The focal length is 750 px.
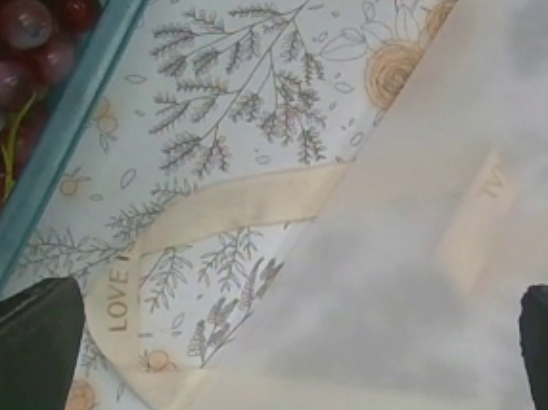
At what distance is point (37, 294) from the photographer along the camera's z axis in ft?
0.438

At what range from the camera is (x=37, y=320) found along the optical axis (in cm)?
12.8

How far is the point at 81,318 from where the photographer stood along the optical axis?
0.156m

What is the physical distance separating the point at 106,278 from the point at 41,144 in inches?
4.04

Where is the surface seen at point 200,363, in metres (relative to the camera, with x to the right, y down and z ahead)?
(-0.037, 0.080, 0.381)

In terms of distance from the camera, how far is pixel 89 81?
0.987ft

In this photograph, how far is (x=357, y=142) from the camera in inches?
15.42

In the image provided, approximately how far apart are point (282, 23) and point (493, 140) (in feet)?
0.416

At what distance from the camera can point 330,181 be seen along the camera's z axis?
388 mm

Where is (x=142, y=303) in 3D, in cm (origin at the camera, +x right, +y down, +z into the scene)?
(-6.6, 5.0, 38.0)

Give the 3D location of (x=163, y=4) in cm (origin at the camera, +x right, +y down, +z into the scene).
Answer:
(-5.6, -10.3, 38.9)

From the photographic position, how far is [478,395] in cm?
38.8

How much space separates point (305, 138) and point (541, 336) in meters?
0.263

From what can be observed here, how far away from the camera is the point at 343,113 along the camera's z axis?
0.391 meters

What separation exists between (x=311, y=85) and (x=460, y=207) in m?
0.101

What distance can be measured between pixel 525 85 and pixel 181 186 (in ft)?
0.624

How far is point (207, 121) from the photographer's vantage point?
38.7 cm

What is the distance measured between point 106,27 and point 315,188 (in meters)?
0.138
